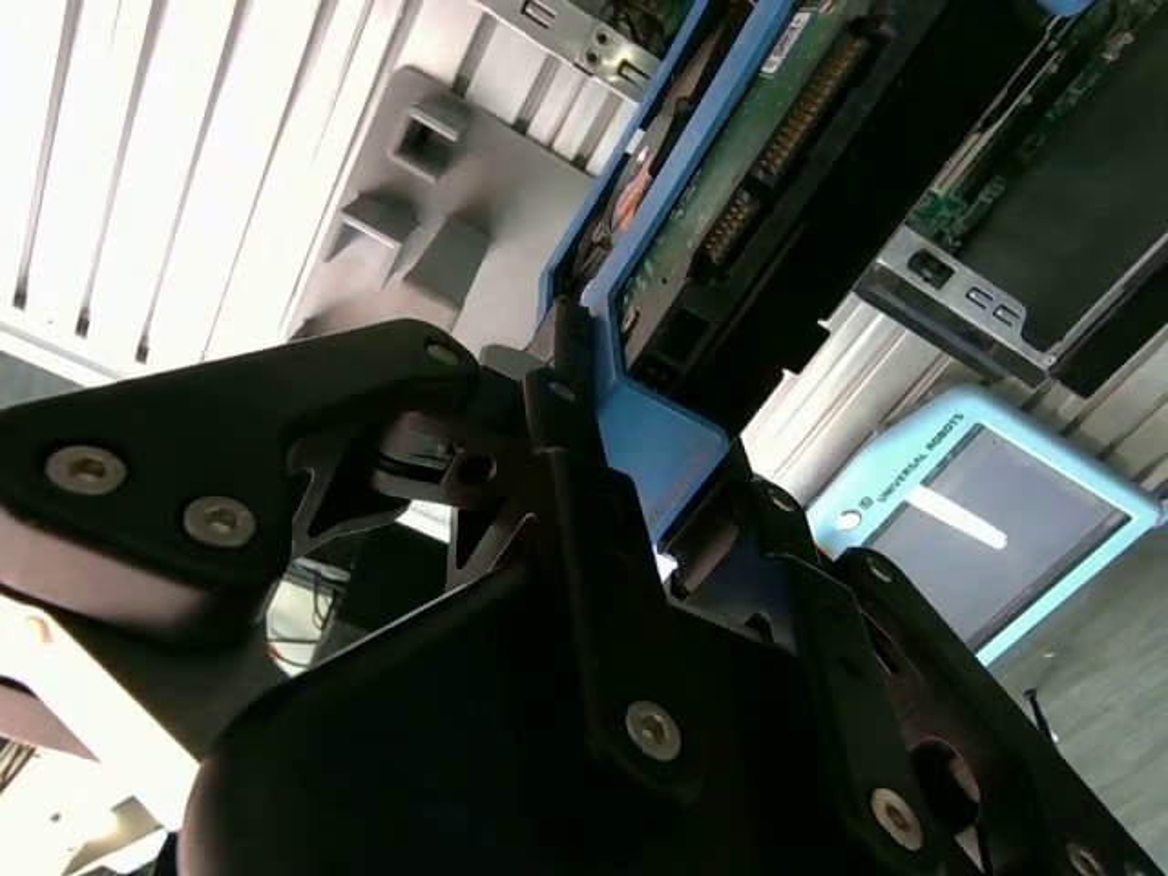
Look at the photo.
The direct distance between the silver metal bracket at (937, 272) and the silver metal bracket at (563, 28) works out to 17.0 cm.
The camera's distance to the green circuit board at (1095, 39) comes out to 37.8 cm.
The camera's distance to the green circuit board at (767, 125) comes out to 12.3 cm.
